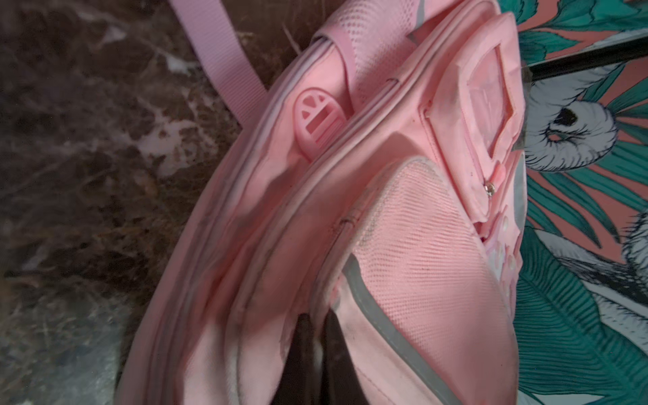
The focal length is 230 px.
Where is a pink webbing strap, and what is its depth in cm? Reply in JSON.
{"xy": [203, 19], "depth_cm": 11.5}
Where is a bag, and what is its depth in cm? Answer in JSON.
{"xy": [356, 222], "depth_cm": 10.4}
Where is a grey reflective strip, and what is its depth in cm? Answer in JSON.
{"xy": [365, 301], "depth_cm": 11.7}
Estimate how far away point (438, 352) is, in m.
0.154
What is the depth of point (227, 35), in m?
0.122
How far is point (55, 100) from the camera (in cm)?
8.7
